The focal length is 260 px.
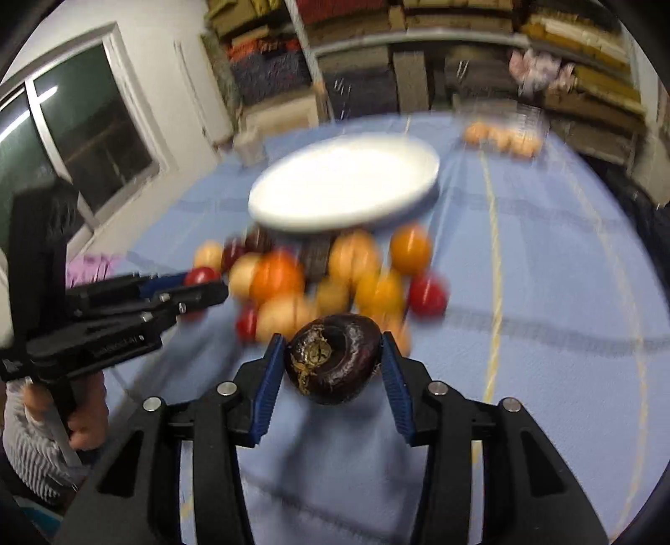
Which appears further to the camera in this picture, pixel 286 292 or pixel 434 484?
pixel 286 292

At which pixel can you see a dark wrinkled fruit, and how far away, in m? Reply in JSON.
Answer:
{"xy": [333, 359], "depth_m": 0.106}

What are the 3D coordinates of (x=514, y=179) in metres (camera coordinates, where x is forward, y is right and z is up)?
(0.278, 0.261, 0.137)

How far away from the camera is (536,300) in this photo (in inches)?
6.38

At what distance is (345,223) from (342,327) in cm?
14.1

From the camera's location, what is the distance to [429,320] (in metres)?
0.185

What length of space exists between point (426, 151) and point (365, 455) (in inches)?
14.01

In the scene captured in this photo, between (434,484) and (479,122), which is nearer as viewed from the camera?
(434,484)

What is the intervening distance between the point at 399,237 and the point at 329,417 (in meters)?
0.150

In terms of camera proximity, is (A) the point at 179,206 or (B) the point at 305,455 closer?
(B) the point at 305,455

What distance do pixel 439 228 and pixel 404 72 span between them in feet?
4.137

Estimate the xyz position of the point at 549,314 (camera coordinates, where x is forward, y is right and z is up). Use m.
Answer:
(0.150, 0.176, -0.031)

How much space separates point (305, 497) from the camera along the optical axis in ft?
0.383

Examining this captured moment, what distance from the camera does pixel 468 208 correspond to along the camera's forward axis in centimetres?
25.9

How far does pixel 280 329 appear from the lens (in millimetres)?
171

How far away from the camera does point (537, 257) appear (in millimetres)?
188

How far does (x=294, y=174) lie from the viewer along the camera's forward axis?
1.301 feet

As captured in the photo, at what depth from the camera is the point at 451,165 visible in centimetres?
33.5
